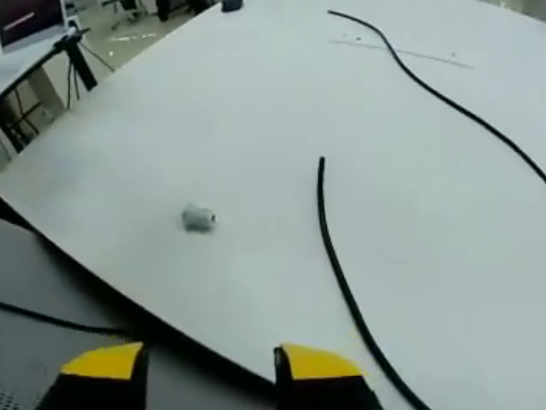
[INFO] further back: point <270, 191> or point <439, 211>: Point <270, 191>
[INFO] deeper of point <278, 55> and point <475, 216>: Point <278, 55>
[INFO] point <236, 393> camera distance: 217 mm
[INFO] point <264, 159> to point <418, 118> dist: 215 mm
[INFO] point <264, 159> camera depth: 382 mm
